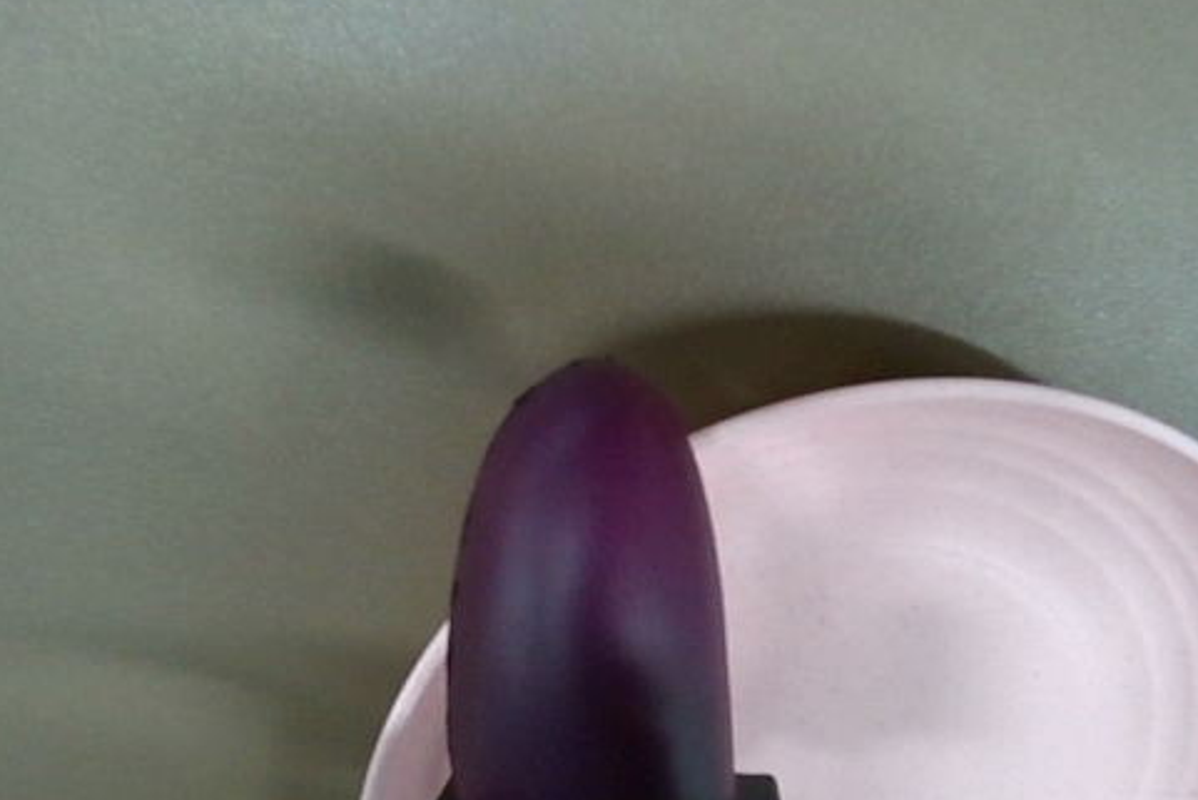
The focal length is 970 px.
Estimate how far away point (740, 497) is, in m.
0.18
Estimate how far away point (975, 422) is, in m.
0.17
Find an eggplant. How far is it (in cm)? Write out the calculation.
Location: (594, 711)
Endpoints: (450, 735), (728, 716)
Size in the image = sqrt((728 - 450)^2 + (735 - 716)^2) = 279 px
True size: about 3.6 cm
Depth = focal length * true size / size in the image = 970 * 3.6 / 279 = 12.5 cm
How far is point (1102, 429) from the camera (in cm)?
16.3
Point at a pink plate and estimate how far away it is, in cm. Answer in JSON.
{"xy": [1042, 664], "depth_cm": 20.2}
